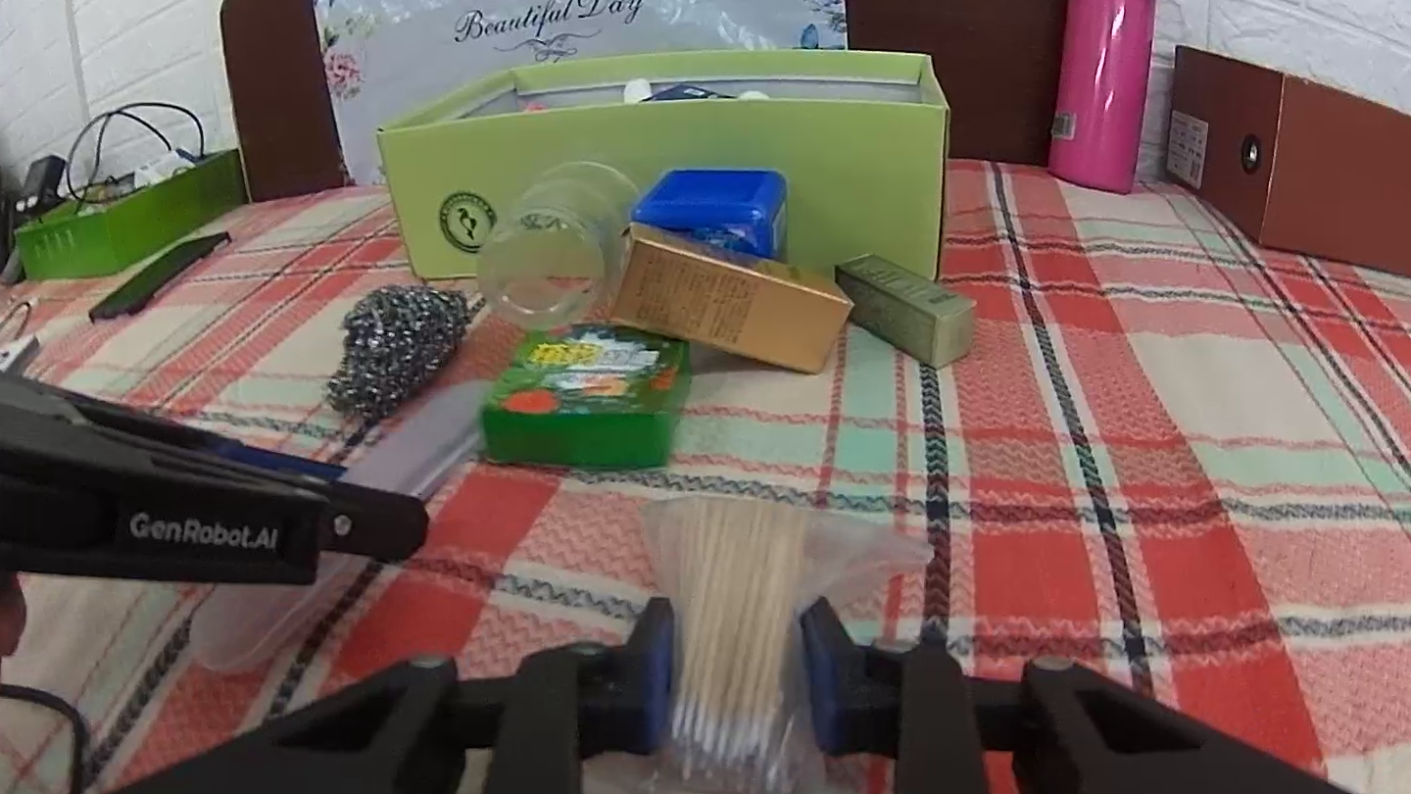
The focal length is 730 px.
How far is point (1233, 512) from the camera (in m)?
0.19
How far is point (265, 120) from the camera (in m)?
0.61
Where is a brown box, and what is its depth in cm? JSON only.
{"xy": [767, 311], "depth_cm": 25.7}
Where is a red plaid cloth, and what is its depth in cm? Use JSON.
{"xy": [1219, 471], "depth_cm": 20.3}
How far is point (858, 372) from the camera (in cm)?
26.7
